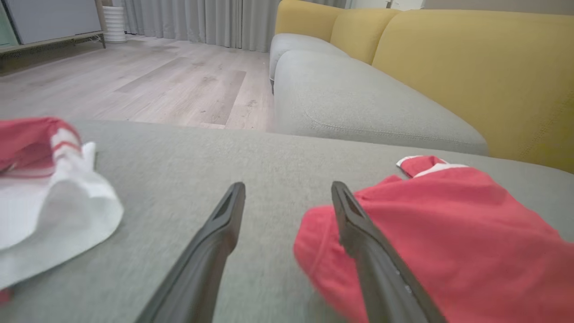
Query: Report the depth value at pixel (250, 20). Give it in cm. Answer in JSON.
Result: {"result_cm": 302.6}
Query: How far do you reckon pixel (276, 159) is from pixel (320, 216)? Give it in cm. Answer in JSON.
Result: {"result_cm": 15.2}
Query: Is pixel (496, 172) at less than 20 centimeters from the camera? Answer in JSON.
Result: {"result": false}
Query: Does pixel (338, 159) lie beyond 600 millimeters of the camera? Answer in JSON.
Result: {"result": false}
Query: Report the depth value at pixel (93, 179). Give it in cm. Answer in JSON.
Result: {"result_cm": 15.3}
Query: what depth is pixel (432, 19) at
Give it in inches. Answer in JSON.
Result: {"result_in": 37.5}
